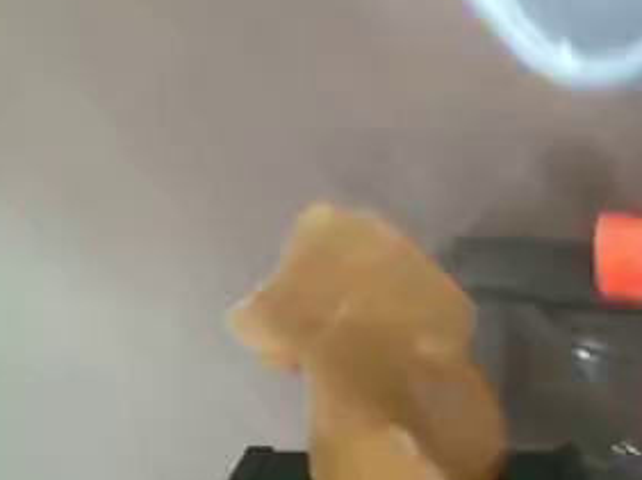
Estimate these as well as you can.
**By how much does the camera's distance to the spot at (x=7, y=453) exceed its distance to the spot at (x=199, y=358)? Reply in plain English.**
The spot at (x=7, y=453) is 8.6 centimeters farther back.

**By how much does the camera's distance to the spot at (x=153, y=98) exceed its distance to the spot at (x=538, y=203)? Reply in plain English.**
The spot at (x=153, y=98) is 5.2 centimeters farther back.

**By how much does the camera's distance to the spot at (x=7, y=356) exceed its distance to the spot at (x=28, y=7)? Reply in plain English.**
The spot at (x=7, y=356) is 8.9 centimeters farther back.

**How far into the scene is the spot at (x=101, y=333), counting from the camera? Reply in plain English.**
The depth is 38.4 centimeters.

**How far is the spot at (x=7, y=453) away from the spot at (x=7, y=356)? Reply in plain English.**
Looks like 6.1 centimeters.

